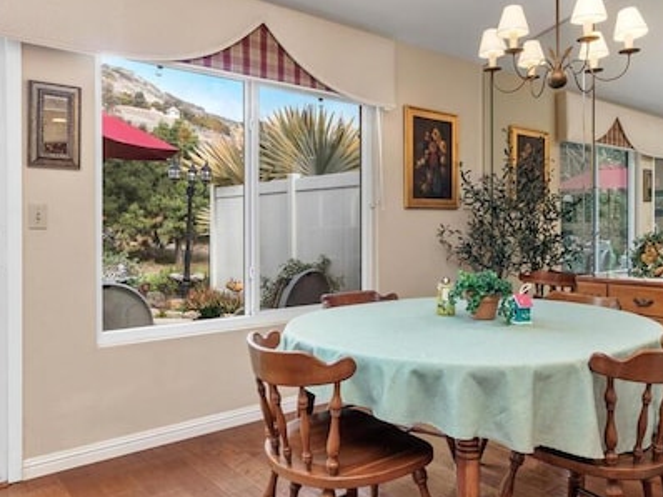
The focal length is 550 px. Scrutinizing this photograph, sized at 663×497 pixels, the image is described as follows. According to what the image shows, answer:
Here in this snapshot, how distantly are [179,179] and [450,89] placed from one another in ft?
7.29

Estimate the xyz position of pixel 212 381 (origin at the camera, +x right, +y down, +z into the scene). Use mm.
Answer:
(-669, 751, 3214)

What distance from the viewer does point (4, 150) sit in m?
2.58

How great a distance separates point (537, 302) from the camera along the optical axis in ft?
8.35

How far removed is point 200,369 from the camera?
3171 mm

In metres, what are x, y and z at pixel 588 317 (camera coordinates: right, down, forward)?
(1.03, 0.28, 2.15)

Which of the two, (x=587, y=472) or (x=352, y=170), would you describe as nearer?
(x=587, y=472)

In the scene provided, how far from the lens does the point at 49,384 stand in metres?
2.70

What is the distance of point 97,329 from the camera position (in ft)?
9.29

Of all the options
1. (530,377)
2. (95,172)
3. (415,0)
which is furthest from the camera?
(415,0)

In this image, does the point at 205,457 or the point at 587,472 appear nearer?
the point at 587,472

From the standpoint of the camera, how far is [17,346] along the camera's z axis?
2612 millimetres

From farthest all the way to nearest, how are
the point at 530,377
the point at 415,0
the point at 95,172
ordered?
the point at 415,0 > the point at 95,172 > the point at 530,377

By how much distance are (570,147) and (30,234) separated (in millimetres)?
3619

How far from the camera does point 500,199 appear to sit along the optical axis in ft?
13.7

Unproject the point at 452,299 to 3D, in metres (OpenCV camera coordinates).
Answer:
(0.50, 0.21, 2.25)

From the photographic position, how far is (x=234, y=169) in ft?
11.0

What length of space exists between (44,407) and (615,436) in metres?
2.44

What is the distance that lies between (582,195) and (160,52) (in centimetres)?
303

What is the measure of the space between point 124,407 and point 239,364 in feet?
2.19

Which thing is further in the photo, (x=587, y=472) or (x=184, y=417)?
(x=184, y=417)

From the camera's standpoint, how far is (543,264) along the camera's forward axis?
411cm

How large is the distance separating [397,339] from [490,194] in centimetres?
274
